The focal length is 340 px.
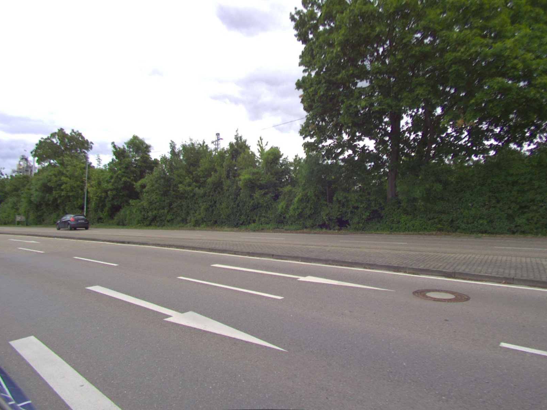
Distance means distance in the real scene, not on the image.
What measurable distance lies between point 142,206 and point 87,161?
54.1 feet

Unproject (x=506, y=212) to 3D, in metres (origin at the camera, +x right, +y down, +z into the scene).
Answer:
(11.00, 0.32, 16.33)

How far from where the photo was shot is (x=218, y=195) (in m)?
26.6

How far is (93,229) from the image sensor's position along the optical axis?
30971mm

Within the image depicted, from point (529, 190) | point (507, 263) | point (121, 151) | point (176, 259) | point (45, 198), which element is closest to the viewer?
point (507, 263)

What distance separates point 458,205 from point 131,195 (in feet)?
103

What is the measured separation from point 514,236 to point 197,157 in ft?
77.6

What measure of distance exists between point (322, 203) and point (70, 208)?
32.9 metres

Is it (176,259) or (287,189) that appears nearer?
(176,259)

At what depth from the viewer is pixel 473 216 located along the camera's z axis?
17.1 m

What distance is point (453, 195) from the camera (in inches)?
690

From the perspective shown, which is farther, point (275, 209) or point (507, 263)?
point (275, 209)

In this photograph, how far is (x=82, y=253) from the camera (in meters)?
12.4

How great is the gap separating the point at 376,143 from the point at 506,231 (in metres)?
9.85

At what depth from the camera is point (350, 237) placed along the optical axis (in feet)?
56.2

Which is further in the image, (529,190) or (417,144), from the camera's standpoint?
(417,144)

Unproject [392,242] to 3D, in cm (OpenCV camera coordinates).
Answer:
(508, 154, 1465)

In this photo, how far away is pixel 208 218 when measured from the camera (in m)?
27.0

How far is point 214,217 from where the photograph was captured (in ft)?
87.9

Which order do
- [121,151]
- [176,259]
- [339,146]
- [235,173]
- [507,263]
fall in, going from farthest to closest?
[121,151], [235,173], [339,146], [176,259], [507,263]

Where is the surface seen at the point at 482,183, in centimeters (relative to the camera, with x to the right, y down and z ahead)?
(1041, -101, 1722)

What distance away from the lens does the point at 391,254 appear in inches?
385

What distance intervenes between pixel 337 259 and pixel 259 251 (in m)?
2.85
